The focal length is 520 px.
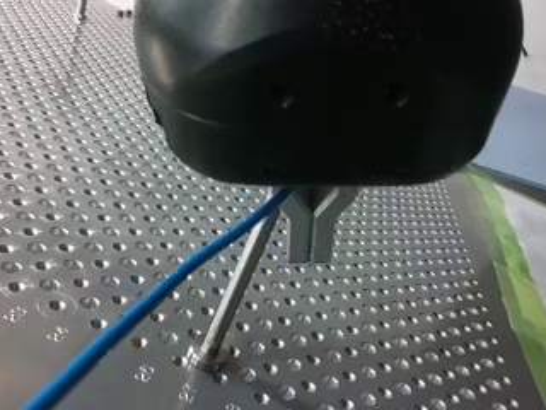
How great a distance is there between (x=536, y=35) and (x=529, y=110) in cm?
29.8

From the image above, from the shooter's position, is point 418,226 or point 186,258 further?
point 418,226

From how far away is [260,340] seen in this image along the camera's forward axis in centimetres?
26.1

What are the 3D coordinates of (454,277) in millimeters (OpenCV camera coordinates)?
(147, 59, 418)

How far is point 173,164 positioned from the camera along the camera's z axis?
40.6cm

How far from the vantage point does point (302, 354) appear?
26.5cm

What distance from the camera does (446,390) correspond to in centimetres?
28.4

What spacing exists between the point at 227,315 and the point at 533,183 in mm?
737

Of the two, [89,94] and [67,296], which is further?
[89,94]

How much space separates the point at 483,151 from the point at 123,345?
2.591ft

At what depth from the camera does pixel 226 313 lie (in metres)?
0.224

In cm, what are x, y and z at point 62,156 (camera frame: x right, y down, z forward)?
(-14.2, -3.3, 35.2)

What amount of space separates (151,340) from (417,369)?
0.151m

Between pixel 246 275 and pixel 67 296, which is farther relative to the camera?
pixel 67 296

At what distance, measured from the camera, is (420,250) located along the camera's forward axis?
44.2 centimetres

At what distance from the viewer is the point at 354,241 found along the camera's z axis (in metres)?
0.407

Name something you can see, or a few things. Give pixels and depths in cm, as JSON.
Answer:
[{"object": "upright post", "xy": [239, 286], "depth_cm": 21.8}]

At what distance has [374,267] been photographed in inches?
15.10
